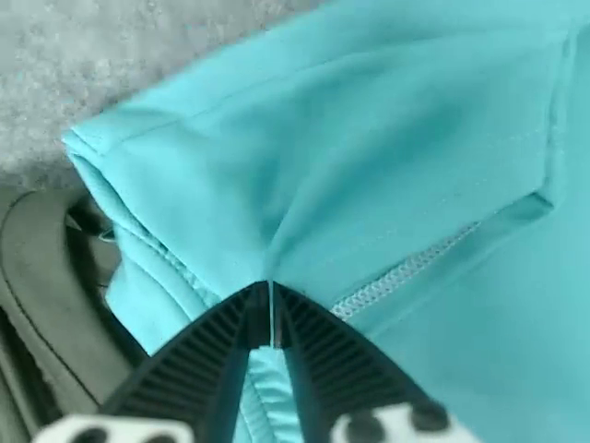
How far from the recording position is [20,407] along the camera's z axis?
14.0 cm

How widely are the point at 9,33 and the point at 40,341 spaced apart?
10.1 centimetres

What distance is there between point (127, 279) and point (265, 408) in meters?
0.062

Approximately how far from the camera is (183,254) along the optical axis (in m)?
0.122

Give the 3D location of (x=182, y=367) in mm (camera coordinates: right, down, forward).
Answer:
(-24, 32, 91)

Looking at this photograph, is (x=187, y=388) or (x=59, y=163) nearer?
(x=187, y=388)

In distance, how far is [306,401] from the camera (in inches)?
3.65

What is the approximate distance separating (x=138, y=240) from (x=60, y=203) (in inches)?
1.05

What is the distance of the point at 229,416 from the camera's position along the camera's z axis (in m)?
0.094

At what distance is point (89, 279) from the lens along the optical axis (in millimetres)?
139

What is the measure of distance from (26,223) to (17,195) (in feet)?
0.033

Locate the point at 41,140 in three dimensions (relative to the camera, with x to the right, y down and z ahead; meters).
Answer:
(-0.086, -0.028, 0.141)

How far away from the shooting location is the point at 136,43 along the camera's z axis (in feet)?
0.438

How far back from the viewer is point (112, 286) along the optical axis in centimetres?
13.6

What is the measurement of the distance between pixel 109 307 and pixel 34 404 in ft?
0.135

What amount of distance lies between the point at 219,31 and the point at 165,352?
0.317ft

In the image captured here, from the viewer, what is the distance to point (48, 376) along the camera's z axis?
0.142 meters

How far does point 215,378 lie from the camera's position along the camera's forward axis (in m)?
0.090

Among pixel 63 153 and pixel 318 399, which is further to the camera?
pixel 63 153

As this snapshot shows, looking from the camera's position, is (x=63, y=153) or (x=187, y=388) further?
(x=63, y=153)

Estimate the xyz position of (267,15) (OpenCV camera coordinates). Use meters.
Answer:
(-0.008, -0.064, 0.130)
